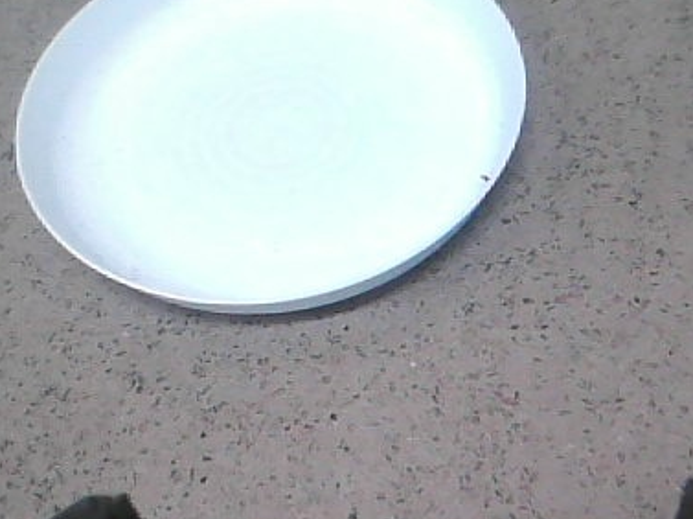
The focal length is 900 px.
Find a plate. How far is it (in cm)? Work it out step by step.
Pixel: (252, 135)
Endpoints: (15, 136), (517, 136)
Apparent size = 517 - 15 = 502 px
Real size ≈ 18.0 cm
Depth = focal length * real size / apparent size = 900 * 18.0 / 502 = 32.3 cm
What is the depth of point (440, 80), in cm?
34.9
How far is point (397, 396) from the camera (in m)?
0.28
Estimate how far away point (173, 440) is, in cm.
28.2
